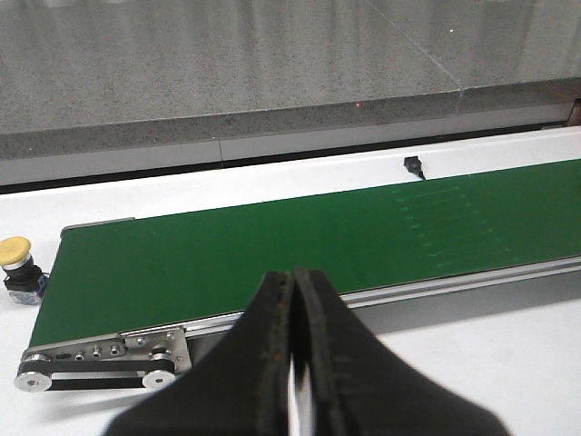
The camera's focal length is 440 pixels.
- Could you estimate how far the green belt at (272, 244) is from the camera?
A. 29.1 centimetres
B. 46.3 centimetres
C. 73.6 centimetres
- B
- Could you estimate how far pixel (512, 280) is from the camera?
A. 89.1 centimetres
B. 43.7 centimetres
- B
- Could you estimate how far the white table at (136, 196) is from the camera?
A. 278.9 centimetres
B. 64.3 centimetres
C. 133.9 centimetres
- B
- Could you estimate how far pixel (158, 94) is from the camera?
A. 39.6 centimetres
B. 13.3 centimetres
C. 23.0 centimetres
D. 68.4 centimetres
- D
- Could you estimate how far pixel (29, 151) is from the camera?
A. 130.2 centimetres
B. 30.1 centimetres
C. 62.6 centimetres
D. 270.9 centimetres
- C
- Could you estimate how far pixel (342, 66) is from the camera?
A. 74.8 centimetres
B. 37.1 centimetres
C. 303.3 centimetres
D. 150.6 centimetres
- A
